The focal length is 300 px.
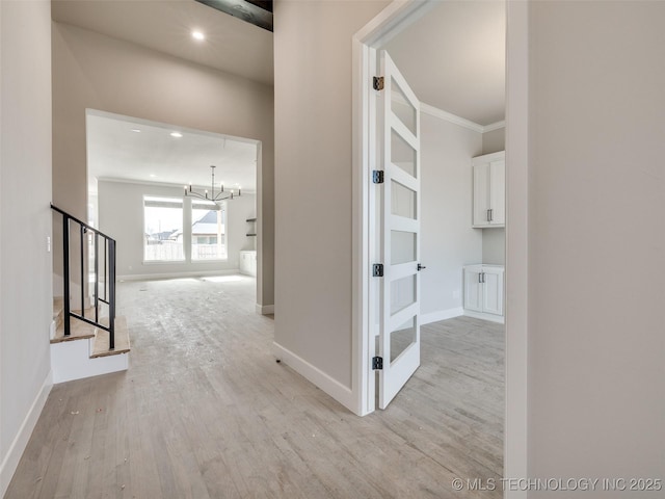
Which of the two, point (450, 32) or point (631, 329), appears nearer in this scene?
point (631, 329)

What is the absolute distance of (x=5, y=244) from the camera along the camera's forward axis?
1456 mm

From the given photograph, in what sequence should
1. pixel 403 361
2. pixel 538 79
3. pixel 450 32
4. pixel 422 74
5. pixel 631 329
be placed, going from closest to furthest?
pixel 631 329
pixel 538 79
pixel 403 361
pixel 450 32
pixel 422 74

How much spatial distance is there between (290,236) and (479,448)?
1.98 m

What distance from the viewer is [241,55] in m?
3.88

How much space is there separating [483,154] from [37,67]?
5.43 m

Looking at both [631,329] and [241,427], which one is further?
[241,427]

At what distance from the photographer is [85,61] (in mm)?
3420

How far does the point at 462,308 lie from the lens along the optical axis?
4.73 meters

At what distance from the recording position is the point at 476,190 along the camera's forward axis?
4.82 meters

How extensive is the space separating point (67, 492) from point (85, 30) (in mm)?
4371

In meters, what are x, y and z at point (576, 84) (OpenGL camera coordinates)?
(0.79, 0.53, -0.99)

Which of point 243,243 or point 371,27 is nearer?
point 371,27

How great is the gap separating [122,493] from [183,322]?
309 cm

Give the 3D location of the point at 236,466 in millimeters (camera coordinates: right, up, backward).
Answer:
(-480, -1083, -1524)

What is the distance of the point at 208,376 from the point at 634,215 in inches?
109

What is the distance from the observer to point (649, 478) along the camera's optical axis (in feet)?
2.85

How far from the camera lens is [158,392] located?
226 cm

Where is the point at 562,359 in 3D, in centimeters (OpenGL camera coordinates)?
(78, -37, -103)

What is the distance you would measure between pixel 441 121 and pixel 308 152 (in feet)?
9.63

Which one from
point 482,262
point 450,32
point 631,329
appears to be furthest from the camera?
point 482,262

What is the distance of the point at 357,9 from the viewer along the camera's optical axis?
194cm

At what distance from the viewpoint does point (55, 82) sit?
129 inches
